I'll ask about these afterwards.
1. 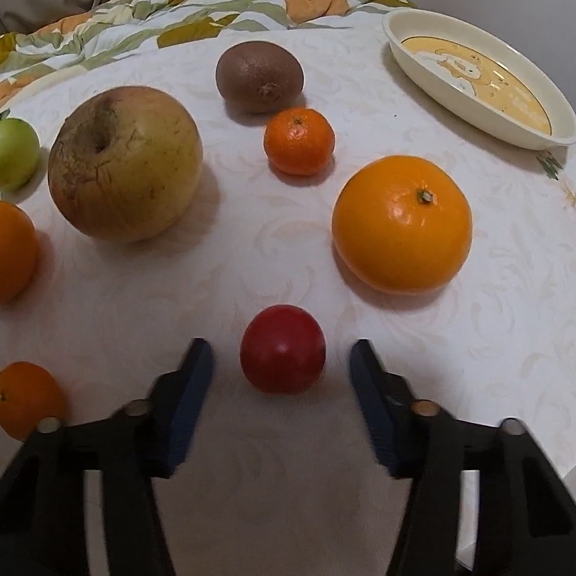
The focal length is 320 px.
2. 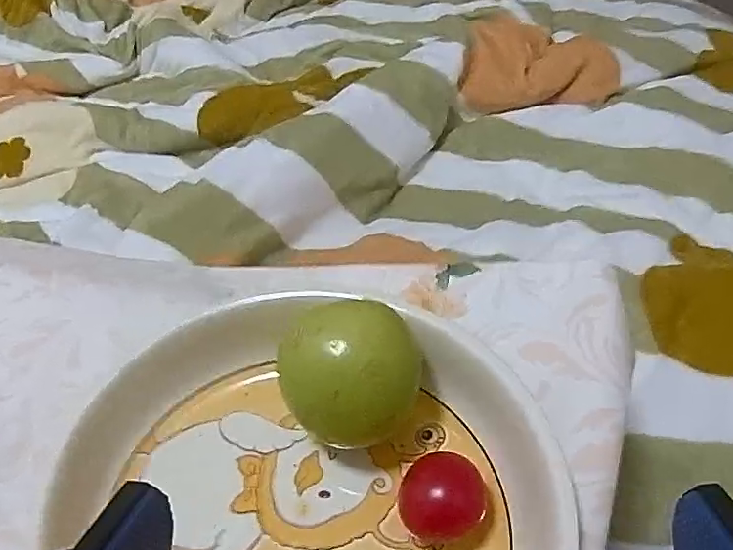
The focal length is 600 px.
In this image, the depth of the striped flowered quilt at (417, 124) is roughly 648 mm.
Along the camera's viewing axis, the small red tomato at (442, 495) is 199 mm out.
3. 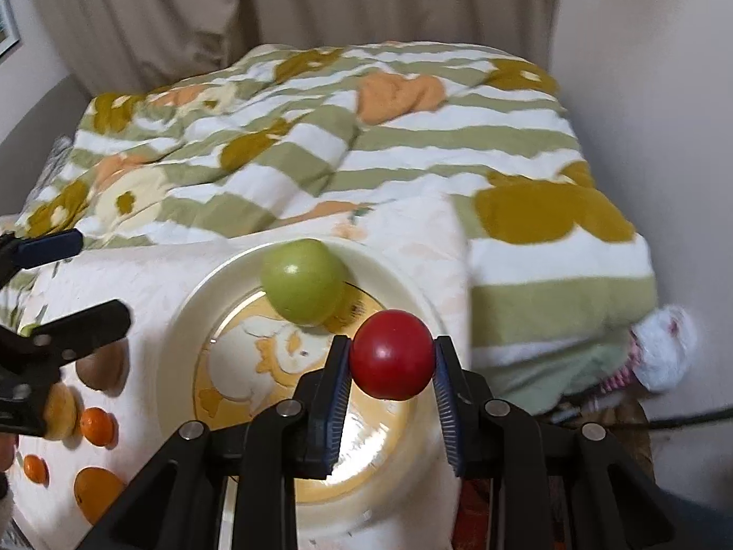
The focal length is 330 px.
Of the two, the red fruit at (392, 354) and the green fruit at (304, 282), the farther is the green fruit.
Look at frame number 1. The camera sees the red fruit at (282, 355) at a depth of 101 mm.
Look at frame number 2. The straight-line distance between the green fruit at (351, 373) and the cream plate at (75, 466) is 122 mm.
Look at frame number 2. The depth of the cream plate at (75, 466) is 210 mm.
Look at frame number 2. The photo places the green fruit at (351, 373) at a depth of 207 mm.
